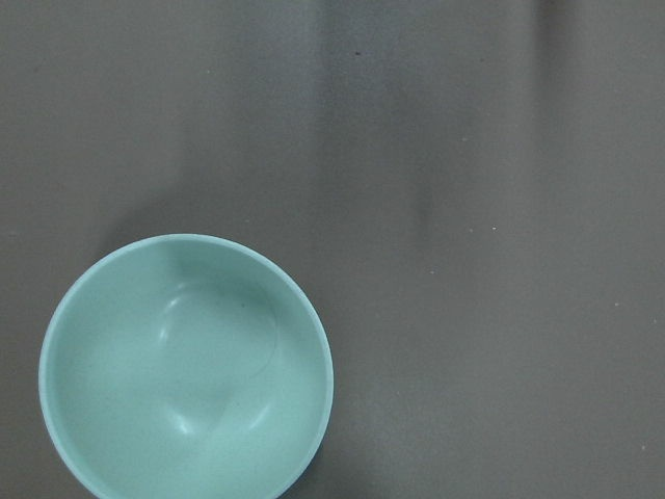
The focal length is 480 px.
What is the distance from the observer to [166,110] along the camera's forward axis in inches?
10.77

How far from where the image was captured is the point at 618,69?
10.73 inches

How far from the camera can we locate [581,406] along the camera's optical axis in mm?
275

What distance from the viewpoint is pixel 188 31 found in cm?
27.3

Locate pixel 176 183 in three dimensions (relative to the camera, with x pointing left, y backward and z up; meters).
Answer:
(0.090, -0.274, 0.037)

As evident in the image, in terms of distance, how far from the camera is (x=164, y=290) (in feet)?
0.858

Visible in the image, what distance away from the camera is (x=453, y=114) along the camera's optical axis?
27.3 cm

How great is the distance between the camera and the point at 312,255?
0.902 ft

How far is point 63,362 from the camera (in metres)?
0.228

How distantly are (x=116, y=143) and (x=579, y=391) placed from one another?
300 millimetres

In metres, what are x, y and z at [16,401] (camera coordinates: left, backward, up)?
(0.183, -0.275, -0.088)

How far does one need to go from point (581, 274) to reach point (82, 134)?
0.296 m

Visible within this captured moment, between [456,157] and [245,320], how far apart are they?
15.1cm

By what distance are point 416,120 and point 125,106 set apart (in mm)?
166

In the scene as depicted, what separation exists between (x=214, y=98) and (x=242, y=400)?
0.172 meters

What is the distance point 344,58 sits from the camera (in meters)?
0.273

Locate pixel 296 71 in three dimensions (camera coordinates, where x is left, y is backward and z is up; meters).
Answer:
(0.021, -0.273, 0.101)

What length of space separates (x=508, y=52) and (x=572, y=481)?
0.816 ft
